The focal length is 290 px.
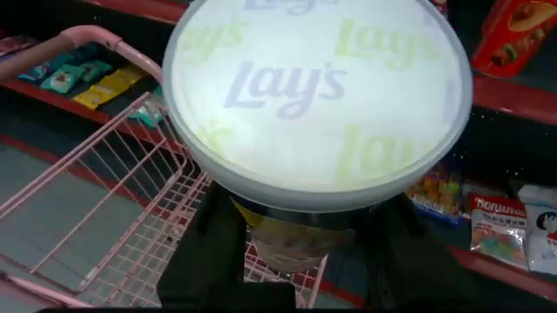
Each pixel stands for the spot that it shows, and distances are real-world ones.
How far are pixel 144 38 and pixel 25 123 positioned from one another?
100.4 cm

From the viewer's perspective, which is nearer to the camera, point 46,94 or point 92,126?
point 46,94

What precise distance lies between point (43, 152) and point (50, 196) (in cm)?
21.5

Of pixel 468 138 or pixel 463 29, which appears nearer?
pixel 463 29

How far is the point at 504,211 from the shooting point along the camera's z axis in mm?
707

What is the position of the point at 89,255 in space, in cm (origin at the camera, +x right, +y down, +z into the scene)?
(-78.3, 37.7, 115.3)

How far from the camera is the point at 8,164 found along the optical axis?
4.828ft

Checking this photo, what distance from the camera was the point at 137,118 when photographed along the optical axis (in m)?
0.873

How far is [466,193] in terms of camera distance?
0.763 meters

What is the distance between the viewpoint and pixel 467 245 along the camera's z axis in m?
0.688

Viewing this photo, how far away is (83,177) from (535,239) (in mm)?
1731

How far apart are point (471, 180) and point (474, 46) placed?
1.519 feet

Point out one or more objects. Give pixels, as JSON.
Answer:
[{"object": "white lid", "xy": [318, 96]}]

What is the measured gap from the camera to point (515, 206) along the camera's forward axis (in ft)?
2.356

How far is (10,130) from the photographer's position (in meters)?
1.456

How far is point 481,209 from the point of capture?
2.350 ft

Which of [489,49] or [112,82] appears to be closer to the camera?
[489,49]

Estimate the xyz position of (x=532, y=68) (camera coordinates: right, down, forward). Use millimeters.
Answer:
(382, -145, 426)
